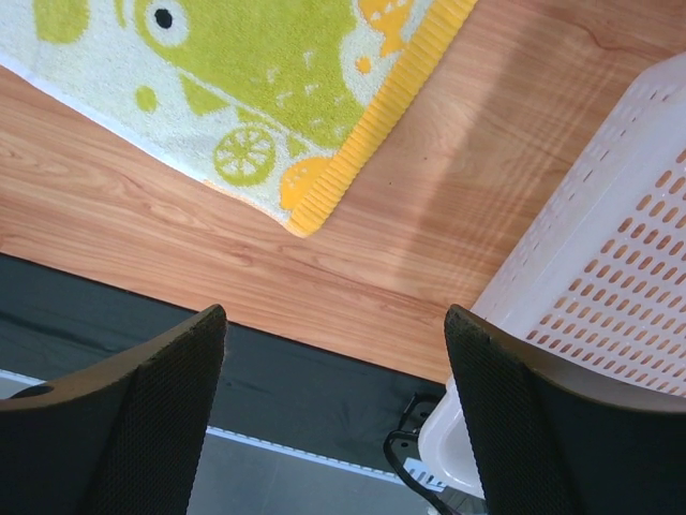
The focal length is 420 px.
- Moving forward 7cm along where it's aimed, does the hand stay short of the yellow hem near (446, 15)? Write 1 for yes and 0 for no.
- 1
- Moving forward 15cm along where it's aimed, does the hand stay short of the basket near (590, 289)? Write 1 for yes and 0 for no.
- 0
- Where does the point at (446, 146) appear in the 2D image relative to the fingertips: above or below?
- above
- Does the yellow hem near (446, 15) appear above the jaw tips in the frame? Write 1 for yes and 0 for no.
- 1
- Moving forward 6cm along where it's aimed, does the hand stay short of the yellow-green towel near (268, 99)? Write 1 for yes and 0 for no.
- 1
